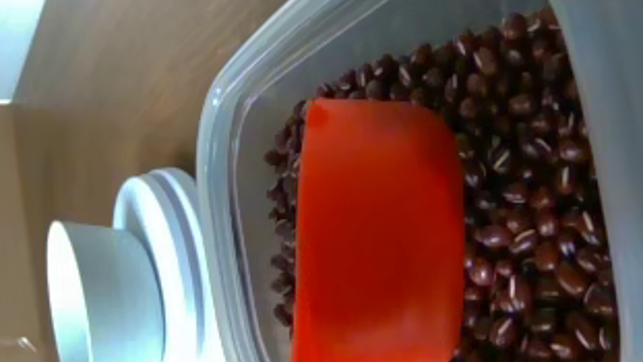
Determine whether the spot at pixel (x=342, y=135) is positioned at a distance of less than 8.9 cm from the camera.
no
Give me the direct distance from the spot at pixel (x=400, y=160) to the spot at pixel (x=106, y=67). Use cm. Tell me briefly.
Best guess: 53.0 cm.
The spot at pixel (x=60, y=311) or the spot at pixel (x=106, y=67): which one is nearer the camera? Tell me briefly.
the spot at pixel (x=60, y=311)
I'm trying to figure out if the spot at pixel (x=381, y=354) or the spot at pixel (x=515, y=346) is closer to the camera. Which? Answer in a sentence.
The spot at pixel (x=381, y=354) is nearer.
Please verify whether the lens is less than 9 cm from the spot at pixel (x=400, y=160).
no
